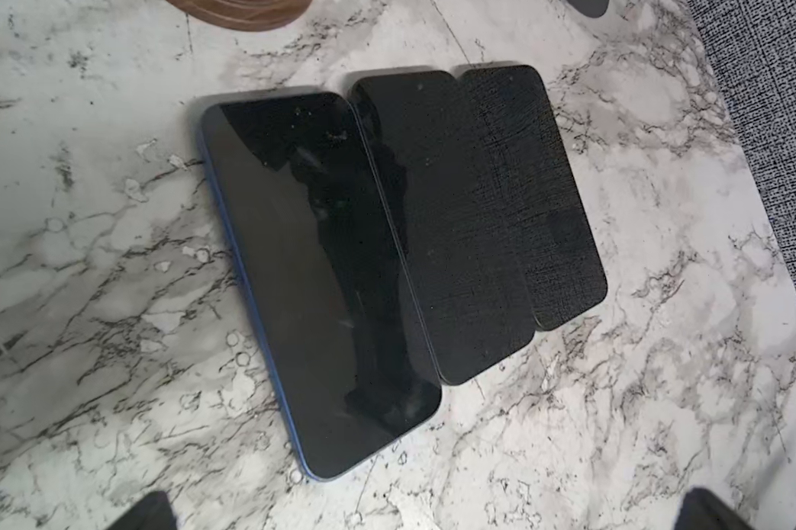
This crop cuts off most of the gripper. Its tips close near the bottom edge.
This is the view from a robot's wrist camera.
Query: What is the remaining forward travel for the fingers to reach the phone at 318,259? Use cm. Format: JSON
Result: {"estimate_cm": 12.6}
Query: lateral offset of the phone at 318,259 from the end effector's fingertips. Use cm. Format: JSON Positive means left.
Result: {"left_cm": 4.2}
